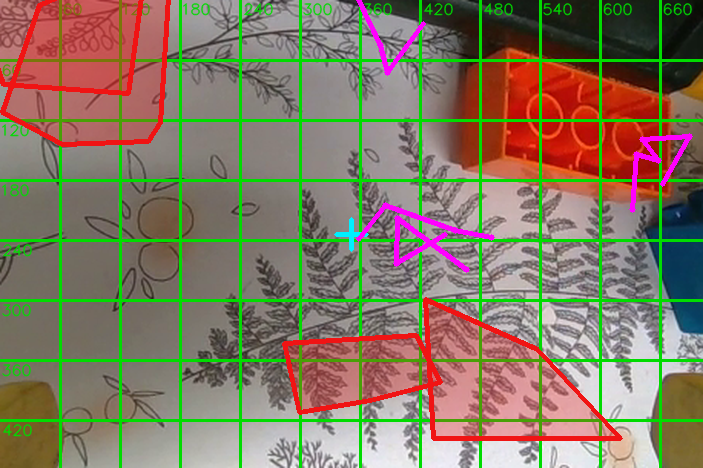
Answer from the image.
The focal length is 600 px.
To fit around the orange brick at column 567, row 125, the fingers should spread 30 millimeters.
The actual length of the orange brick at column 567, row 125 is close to 66 millimeters.
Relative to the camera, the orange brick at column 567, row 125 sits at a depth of 171 millimeters.
